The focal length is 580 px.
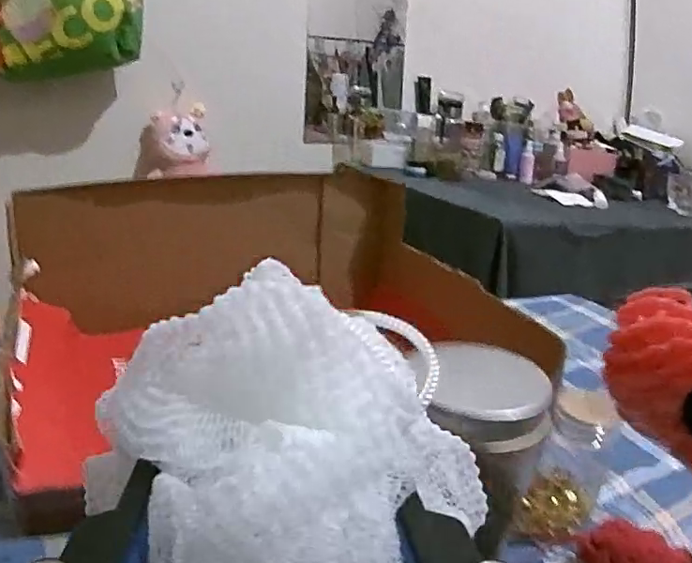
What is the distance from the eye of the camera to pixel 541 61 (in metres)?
1.75

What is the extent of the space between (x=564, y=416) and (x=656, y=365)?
0.326ft

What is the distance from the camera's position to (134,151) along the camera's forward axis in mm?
1296

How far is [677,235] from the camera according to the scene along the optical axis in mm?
1247

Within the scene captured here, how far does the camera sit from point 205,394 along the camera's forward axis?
9.8cm

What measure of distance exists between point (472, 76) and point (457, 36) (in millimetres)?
133

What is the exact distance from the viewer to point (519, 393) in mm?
192

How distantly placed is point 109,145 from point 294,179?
3.036 ft

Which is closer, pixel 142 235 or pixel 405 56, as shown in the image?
pixel 142 235

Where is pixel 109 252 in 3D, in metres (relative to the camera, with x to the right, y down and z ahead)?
(-0.203, -0.027, 0.467)

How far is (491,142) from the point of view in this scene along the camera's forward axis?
5.124 feet

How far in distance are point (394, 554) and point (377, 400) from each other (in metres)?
0.03

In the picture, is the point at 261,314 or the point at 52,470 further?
the point at 52,470

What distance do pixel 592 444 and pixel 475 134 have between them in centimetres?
125.8

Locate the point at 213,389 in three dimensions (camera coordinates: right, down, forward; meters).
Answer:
(-0.023, 0.019, 0.098)

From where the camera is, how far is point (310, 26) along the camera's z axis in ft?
4.57

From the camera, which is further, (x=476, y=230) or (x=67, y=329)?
(x=476, y=230)

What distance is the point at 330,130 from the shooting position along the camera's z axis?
1508 millimetres

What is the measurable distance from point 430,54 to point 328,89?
344 millimetres

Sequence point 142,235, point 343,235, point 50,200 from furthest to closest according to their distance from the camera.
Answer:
point 343,235 > point 142,235 > point 50,200

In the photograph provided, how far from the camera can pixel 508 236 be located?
3.195 ft

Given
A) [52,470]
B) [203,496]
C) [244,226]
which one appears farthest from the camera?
[244,226]

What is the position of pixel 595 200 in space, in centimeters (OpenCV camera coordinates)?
(61.8, -20.4, 131.6)
